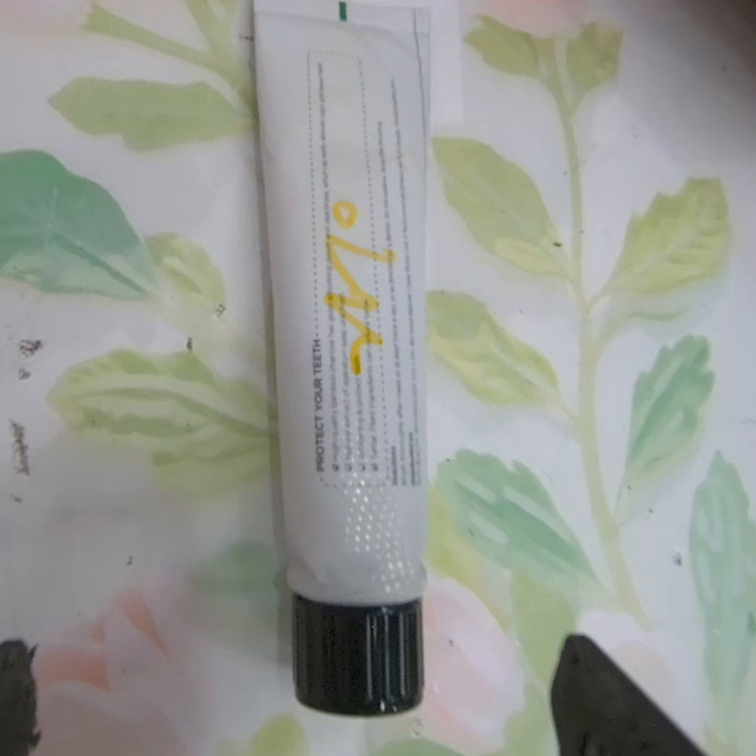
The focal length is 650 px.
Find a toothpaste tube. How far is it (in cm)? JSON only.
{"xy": [349, 153], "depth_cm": 16.1}
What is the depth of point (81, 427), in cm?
14.5
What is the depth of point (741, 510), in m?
0.174
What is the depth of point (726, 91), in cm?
19.7
